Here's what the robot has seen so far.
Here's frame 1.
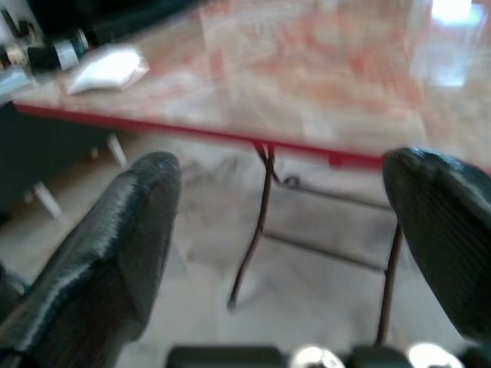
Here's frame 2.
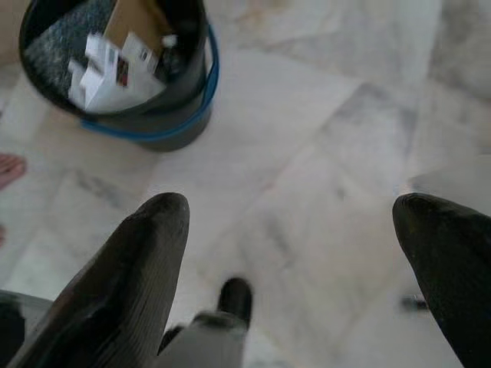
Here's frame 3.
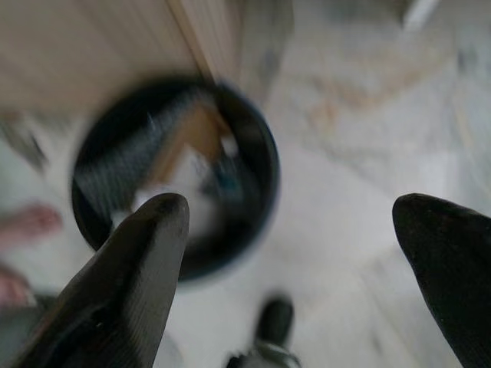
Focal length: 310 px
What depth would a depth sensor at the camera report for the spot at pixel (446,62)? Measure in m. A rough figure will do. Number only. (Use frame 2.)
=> 0.70
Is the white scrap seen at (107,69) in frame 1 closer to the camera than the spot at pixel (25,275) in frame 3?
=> yes
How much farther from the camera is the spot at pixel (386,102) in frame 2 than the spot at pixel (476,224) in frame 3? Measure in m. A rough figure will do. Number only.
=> 0.63
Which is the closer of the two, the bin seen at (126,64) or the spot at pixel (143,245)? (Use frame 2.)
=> spot at pixel (143,245)
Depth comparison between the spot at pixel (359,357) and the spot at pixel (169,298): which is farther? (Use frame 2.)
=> spot at pixel (359,357)
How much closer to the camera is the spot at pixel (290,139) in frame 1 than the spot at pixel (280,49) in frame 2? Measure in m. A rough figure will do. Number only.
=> 0.43
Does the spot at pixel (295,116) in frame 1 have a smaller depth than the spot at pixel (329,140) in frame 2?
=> yes
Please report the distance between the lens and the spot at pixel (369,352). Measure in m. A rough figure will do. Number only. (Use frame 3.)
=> 0.64
